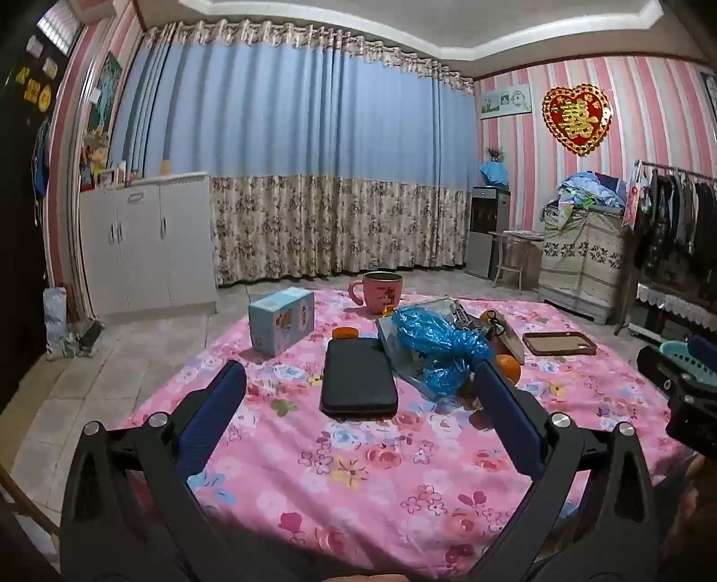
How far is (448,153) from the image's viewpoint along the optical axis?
2.768m

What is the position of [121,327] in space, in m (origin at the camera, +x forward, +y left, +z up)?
(1.267, 1.509, -0.271)

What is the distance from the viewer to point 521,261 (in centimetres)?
250.2

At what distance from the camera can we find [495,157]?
8.758ft

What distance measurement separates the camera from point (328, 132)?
2.213 metres

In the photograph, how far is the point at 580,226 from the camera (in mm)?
1621

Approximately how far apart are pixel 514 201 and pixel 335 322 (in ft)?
9.691

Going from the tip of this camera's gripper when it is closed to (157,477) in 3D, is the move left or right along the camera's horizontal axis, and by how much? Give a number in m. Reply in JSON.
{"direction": "left", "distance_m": 0.046}

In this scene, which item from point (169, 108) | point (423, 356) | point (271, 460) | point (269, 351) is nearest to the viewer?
point (271, 460)

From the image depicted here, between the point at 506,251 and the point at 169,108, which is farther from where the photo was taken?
the point at 506,251

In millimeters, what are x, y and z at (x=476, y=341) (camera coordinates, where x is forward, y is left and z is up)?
(292, -135, -64)

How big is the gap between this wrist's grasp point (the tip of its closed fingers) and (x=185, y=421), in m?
0.085

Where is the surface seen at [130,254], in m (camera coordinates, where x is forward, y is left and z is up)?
(1.261, 1.392, 0.187)

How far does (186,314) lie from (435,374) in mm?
1737

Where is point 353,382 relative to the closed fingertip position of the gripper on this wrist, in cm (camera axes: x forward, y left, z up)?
(16.6, 0.4, -7.3)

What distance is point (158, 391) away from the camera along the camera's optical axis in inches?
9.60

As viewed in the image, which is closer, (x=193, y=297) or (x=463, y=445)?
(x=463, y=445)

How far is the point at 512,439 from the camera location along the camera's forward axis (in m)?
0.069

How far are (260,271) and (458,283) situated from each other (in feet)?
6.064

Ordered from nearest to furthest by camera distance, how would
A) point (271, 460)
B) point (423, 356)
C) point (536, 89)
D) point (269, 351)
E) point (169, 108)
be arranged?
point (271, 460)
point (423, 356)
point (269, 351)
point (169, 108)
point (536, 89)

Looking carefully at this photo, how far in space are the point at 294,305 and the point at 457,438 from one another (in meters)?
0.279

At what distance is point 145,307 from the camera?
138.8 centimetres

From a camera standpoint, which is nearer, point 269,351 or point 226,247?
point 269,351

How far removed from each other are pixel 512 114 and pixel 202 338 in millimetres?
3597

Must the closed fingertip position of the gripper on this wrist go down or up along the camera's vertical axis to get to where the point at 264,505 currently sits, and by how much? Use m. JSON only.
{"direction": "down", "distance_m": 0.123}

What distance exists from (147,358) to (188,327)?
397mm

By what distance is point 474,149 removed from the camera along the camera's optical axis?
2.910m
